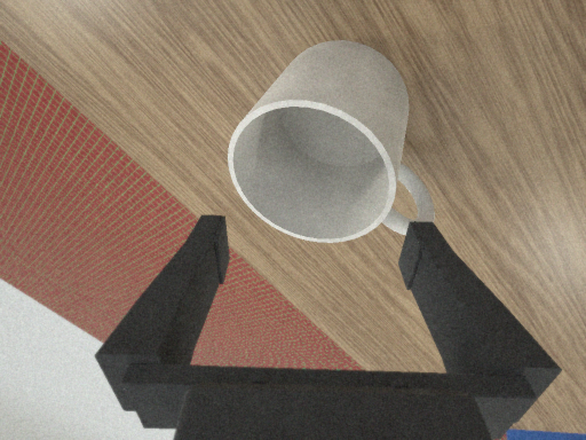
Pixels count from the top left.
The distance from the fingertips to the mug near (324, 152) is 0.12 m.
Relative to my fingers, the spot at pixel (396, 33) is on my right.
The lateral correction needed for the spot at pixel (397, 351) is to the right.
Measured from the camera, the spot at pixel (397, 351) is 0.42 m away.
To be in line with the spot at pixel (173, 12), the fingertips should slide 0.09 m left.
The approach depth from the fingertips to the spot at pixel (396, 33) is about 0.10 m.
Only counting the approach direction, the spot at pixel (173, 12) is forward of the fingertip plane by 0.14 m.
